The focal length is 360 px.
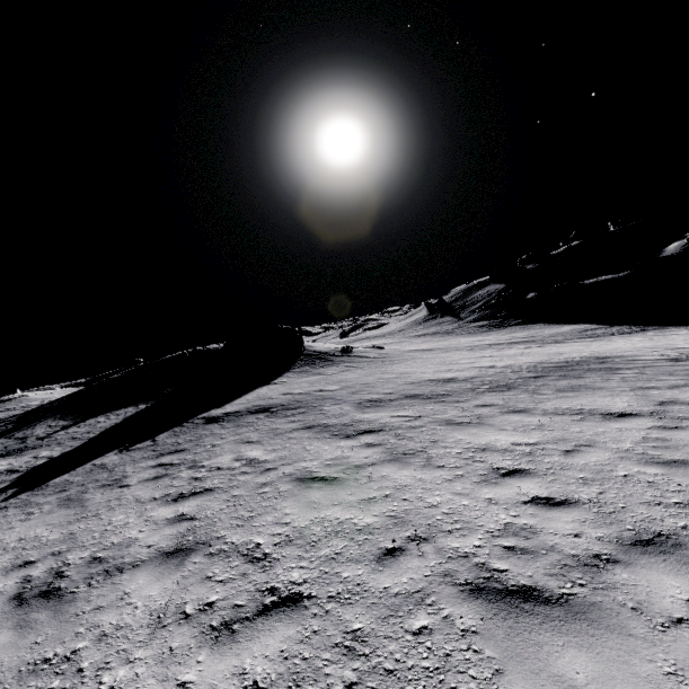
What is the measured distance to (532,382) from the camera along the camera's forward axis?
41.8 ft

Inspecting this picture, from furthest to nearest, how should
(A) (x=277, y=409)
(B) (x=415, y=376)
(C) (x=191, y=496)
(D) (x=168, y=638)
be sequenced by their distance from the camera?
(B) (x=415, y=376), (A) (x=277, y=409), (C) (x=191, y=496), (D) (x=168, y=638)

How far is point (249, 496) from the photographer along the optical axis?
21.5 feet

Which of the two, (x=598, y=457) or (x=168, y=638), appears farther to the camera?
(x=598, y=457)

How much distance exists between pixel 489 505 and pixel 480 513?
25cm

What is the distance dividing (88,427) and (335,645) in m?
18.6

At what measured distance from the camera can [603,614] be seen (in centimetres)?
305

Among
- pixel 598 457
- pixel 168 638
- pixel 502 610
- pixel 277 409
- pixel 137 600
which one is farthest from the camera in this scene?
pixel 277 409

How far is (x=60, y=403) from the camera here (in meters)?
26.8

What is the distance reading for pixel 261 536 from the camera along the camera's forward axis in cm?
514

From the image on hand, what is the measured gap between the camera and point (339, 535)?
4813 millimetres

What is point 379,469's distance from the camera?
270 inches

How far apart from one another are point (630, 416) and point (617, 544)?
17.4 ft

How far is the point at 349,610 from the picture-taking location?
3493 millimetres

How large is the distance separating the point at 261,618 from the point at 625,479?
5.21m

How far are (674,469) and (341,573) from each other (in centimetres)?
512

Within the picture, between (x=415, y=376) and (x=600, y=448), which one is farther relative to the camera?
(x=415, y=376)

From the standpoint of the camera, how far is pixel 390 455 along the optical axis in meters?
7.56

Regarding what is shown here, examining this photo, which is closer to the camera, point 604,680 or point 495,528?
point 604,680

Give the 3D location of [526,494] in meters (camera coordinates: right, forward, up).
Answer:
(2.60, 5.17, -2.17)

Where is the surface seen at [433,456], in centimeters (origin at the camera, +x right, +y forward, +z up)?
(177, 715, -225)

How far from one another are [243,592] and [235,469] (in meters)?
4.34

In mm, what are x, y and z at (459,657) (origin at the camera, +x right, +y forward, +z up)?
(914, 2840, -2506)
